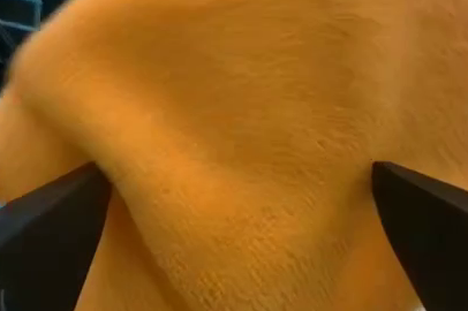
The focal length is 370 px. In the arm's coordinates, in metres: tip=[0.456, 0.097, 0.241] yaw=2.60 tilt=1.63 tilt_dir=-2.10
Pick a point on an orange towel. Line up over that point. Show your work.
Orange towel: at (310, 39)
Spot straight below the gripper: (245, 174)
Gap right in the image ≈ 0.008 m
Gap up in the image ≈ 0.007 m
Image right, in the arm's axes = (cos(yaw), sin(yaw)) = (cos(2.60), sin(2.60)) = (-0.857, 0.516)
Image up, in the arm's axes = (-sin(yaw), cos(yaw)) = (-0.516, -0.857)
Move = gap right × image right + gap up × image up = 0.008 × (-0.857, 0.516) + 0.007 × (-0.516, -0.857) = (-0.010, -0.002) m
Target = tip + move = (0.456, 0.097) + (-0.010, -0.002) = (0.446, 0.095) m
Length of the move = √((-0.010)² + (-0.002)²) = 0.010 m
Lined up already (within 0.02 m)? 0.010 < 0.02, so yes
